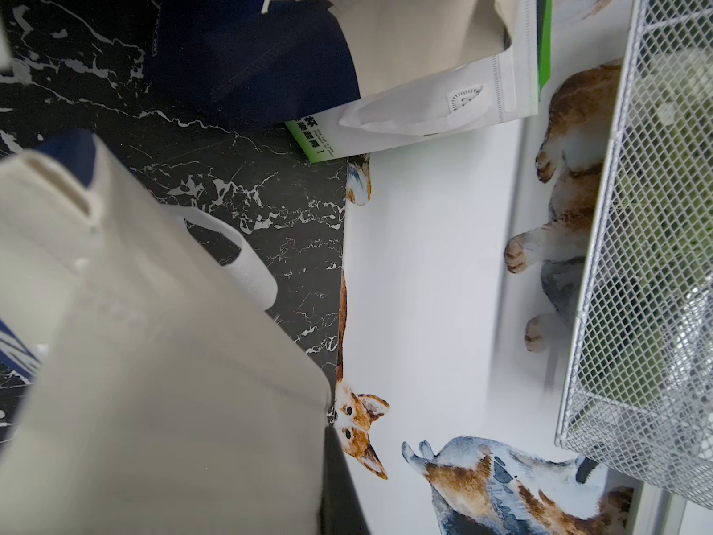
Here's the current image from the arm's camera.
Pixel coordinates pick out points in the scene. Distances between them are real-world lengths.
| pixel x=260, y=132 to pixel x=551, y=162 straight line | 347 mm |
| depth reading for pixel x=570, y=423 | 288 mm |
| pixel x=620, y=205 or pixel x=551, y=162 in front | pixel x=620, y=205 |
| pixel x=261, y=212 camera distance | 368 mm |
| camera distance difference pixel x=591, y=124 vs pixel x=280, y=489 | 284 mm |
